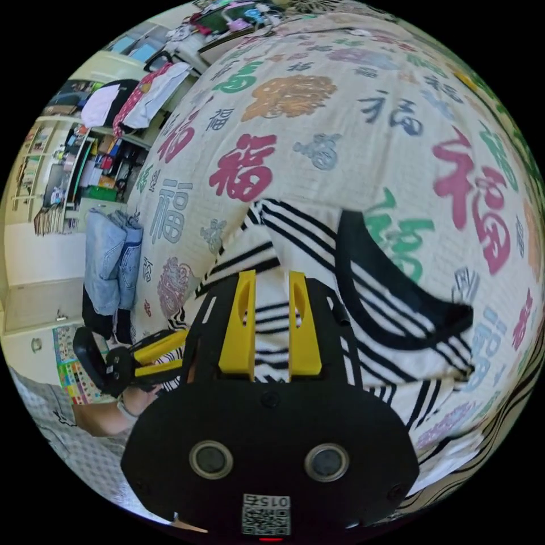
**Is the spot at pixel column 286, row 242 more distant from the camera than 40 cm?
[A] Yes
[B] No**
B

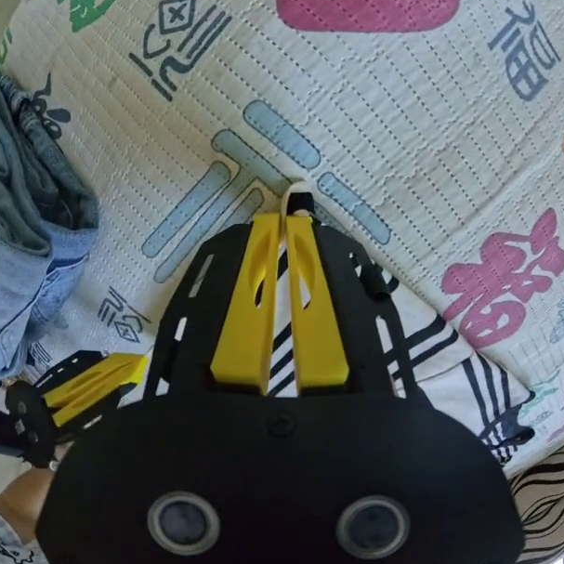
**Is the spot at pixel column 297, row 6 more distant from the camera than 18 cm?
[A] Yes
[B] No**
B

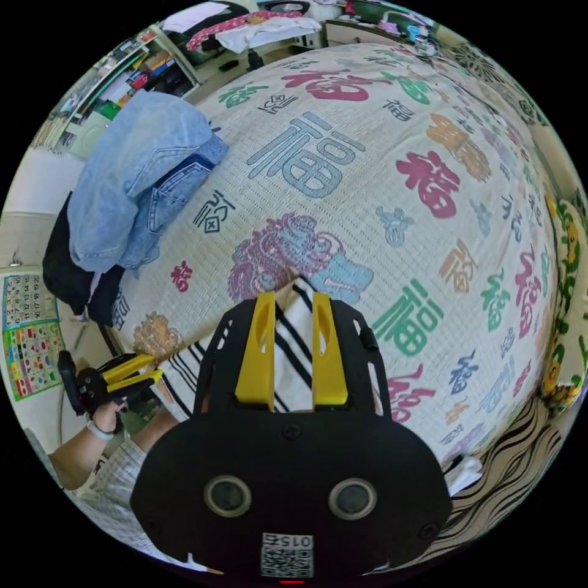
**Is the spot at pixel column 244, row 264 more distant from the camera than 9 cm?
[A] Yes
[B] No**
A

